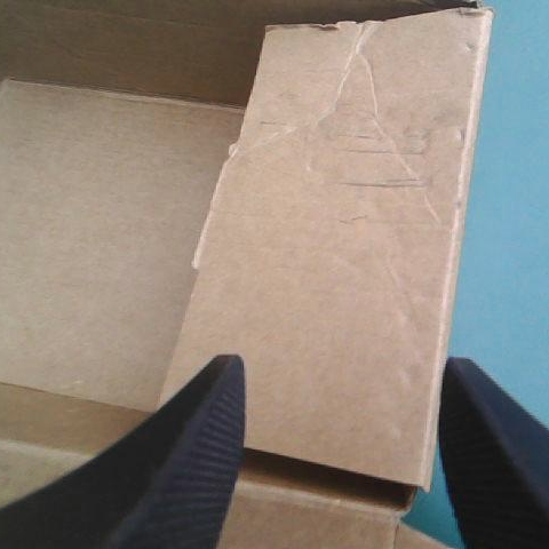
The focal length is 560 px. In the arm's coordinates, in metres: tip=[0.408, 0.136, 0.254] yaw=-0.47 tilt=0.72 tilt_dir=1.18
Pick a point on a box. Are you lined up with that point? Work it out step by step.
Box: pixel (125, 269)
Spot straight below the gripper: (349, 414)
Offset right in the image ≈ -0.127 m
Offset up in the image ≈ 0.082 m
Image right, in the arm's axes = (cos(yaw), sin(yaw)) = (cos(-0.47), sin(-0.47)) = (0.892, -0.453)
Image up, in the arm's axes = (-sin(yaw), cos(yaw)) = (0.453, 0.892)
Move = offset right · image right + offset up · image up = -0.127 · (0.892, -0.453) + 0.082 · (0.453, 0.892) = (-0.076, 0.131) m
Target = tip + move = (0.408, 0.136) + (-0.076, 0.131) = (0.332, 0.267) m
Distance to move = √((-0.076)² + 0.131²) = 0.151 m
Lined up (within 0.02 m)? 0.151 ≥ 0.02, so no
